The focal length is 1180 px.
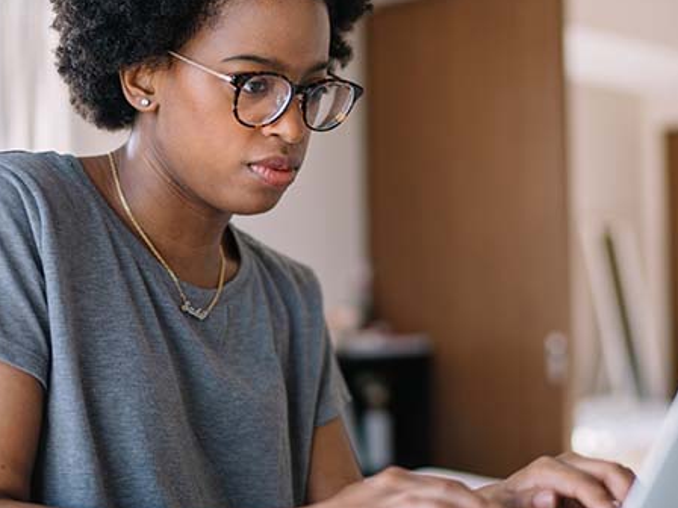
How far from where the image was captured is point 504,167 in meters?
4.14

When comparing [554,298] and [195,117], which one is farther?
[554,298]

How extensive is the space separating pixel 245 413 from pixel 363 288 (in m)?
3.24

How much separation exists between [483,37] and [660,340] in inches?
161

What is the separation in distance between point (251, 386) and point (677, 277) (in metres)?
6.79

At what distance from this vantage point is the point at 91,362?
115 cm

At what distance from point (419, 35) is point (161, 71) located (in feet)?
10.4

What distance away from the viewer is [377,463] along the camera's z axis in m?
4.13

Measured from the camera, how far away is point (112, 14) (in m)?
1.36

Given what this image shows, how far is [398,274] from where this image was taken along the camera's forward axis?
4.52 metres

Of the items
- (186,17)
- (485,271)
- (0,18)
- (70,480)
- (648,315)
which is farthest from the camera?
(648,315)

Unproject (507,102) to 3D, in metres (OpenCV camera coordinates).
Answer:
(0.60, -0.54, 4.14)

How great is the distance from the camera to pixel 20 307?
1070 millimetres

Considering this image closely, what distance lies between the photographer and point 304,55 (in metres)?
1.27

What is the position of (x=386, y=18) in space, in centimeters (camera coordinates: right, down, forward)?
(19, -92, 456)

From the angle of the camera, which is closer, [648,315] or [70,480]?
[70,480]

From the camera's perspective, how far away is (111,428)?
116 cm

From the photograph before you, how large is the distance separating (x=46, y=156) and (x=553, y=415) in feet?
9.95

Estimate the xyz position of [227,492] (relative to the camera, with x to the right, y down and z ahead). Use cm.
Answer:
(-12, 26, 129)

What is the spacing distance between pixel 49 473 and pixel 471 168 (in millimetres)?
3276

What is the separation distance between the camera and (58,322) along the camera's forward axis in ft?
3.58

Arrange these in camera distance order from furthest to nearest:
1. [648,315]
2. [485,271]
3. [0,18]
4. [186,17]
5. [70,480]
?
[648,315], [485,271], [0,18], [186,17], [70,480]
